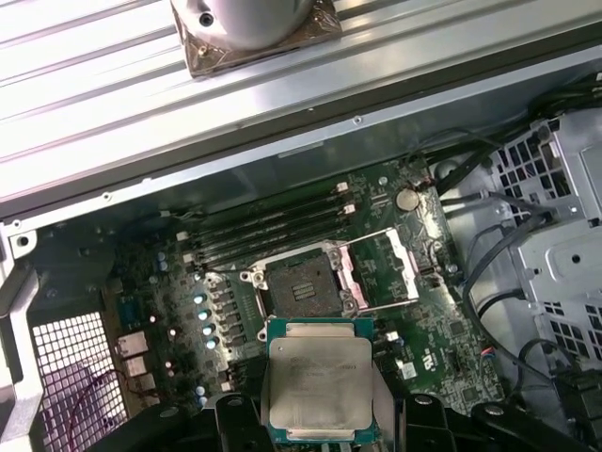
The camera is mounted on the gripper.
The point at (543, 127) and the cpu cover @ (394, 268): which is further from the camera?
the cpu cover @ (394, 268)

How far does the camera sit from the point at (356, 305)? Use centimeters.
32.8 centimeters

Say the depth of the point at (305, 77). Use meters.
0.375 meters

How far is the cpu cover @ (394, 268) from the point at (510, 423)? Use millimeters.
239 millimeters

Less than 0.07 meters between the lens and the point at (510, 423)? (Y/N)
N

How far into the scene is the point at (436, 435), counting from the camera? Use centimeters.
9.4 centimeters

